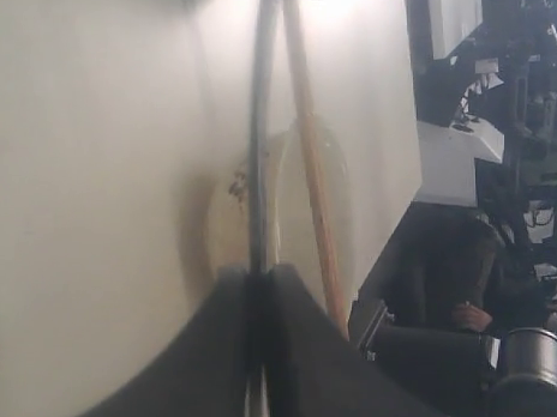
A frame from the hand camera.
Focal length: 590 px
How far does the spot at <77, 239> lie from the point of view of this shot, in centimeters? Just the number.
22.3
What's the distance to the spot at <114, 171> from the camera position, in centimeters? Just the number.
24.4
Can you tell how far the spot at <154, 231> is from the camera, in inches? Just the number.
10.6
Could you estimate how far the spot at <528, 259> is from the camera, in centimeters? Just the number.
198.0
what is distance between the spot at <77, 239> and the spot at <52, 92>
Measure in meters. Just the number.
0.055
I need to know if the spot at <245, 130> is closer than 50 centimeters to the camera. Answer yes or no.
yes
